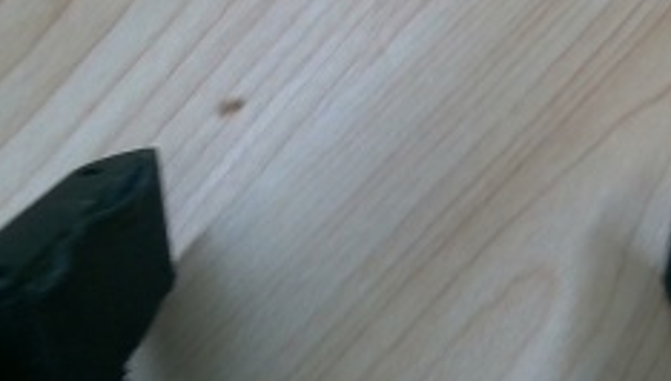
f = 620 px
**Question:** The spot at pixel (187, 18) — depth in m? Just the number.
**Answer:** 0.124

**Question:** distance the spot at pixel (643, 121) and the spot at pixel (187, 18)
Report lengths in m. Just the number.
**Answer:** 0.089

**Question:** Could you estimate how far the spot at pixel (408, 104) is from the camera in m? Just the number.
**Answer:** 0.114

**Question:** For this image, determine the depth of the spot at pixel (643, 121). Report lengths in m. Just the number.
**Answer:** 0.110

